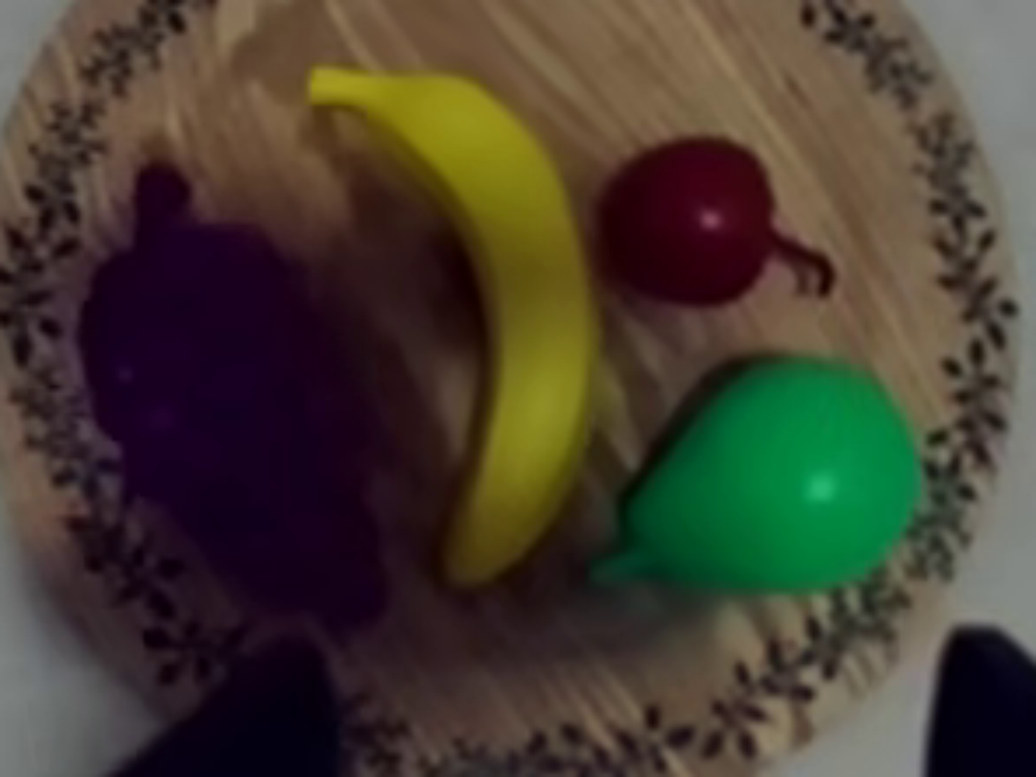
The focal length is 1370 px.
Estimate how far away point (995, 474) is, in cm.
41.9
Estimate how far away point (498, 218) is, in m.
0.347
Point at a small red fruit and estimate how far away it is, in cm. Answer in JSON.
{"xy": [691, 218], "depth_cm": 35.5}
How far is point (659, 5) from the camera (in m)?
0.398
